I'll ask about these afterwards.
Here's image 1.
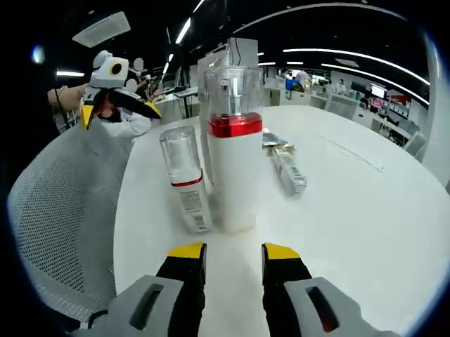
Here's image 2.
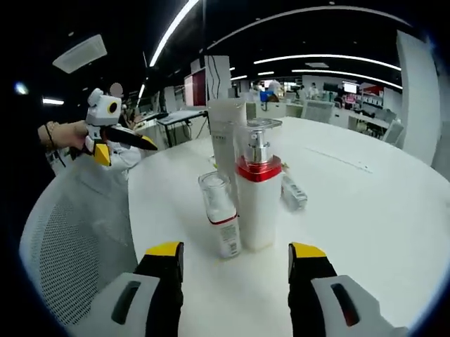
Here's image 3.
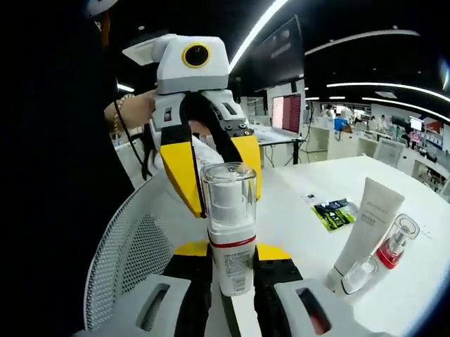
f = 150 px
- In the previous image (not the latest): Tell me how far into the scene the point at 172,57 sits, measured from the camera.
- 745 millimetres
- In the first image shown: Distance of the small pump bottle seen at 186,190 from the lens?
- 123 millimetres
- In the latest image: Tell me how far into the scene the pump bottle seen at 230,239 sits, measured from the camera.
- 75 millimetres
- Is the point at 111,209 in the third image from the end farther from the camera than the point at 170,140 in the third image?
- yes
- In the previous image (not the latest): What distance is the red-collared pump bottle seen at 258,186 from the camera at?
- 128 millimetres
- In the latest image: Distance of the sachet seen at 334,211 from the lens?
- 346 millimetres
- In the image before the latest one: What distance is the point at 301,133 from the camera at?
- 668 millimetres
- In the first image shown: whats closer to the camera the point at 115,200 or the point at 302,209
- the point at 302,209
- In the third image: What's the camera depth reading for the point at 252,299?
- 172 millimetres
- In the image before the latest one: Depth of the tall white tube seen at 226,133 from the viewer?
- 159 millimetres
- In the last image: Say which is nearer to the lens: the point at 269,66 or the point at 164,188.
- the point at 164,188
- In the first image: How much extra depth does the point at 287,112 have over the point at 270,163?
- 397 millimetres
